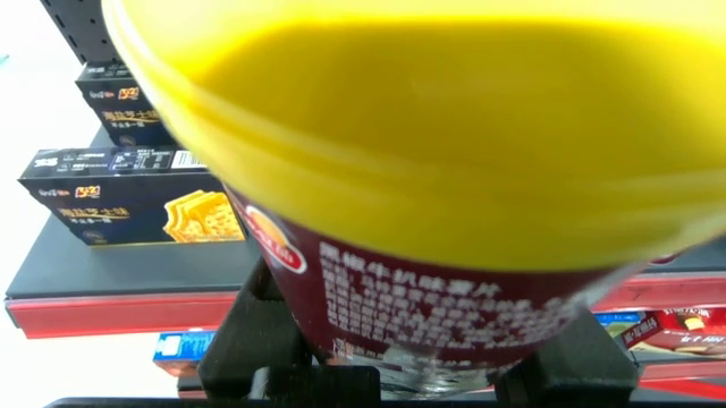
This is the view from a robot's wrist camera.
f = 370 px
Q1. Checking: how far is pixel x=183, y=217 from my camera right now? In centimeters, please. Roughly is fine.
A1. 34 cm, roughly.

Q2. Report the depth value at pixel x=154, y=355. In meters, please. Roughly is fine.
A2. Pixel x=154, y=355 sits about 0.61 m away.

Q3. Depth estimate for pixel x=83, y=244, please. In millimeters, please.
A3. 367 mm or so.

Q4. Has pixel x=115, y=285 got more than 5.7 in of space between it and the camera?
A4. yes

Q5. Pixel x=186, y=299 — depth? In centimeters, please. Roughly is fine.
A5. The camera is 35 cm from pixel x=186, y=299.

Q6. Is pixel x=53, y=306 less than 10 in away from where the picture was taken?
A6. no

